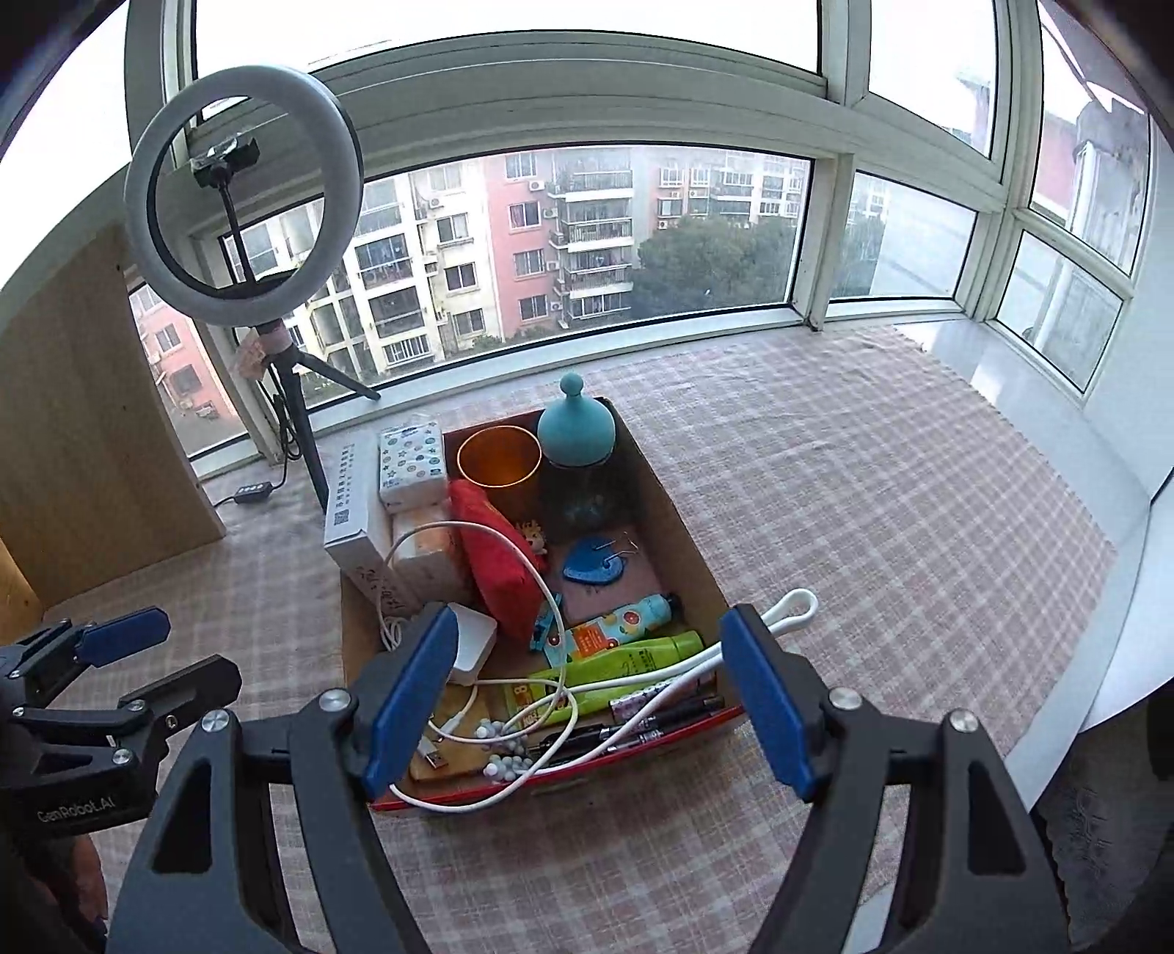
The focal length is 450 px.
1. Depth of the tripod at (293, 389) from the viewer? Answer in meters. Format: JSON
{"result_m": 0.39}
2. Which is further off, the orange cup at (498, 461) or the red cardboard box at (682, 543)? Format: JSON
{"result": "orange cup"}
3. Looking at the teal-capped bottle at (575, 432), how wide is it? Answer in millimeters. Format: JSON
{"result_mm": 63}
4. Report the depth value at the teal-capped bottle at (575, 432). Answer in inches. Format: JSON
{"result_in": 14}
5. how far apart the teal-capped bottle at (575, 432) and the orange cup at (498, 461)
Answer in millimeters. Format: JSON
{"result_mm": 95}
